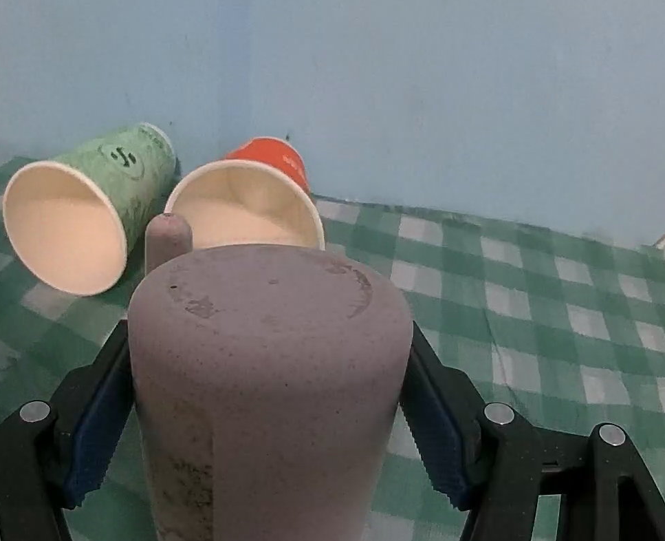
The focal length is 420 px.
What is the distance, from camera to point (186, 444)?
0.259 feet

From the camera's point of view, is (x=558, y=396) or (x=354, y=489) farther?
(x=558, y=396)

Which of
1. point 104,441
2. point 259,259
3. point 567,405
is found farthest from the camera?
point 567,405

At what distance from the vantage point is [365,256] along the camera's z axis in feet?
0.970

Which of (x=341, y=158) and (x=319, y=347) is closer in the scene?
(x=319, y=347)

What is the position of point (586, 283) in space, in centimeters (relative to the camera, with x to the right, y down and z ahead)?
(20.8, 1.6, 30.1)

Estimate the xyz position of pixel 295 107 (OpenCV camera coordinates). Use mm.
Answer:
(-26, -124, 306)

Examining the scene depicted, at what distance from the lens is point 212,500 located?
0.270 feet

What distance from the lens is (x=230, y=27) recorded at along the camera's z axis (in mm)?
270

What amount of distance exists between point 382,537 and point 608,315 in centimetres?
23.5

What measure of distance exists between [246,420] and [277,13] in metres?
0.282

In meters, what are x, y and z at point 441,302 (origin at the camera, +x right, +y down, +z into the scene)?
(0.071, 0.021, 0.269)

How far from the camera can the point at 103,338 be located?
0.206 meters

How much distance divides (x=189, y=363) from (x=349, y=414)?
3.3 cm

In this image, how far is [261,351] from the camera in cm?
7.4

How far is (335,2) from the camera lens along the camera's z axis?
253mm

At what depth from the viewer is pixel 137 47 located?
0.925ft

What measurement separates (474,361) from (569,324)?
0.296 feet

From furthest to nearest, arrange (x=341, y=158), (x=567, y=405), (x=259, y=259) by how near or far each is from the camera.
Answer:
(x=341, y=158)
(x=567, y=405)
(x=259, y=259)

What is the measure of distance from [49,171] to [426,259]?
25.2 cm

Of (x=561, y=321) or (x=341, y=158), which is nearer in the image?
(x=561, y=321)

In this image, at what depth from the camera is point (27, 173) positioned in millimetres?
185

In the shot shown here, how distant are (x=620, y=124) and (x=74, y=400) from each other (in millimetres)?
386
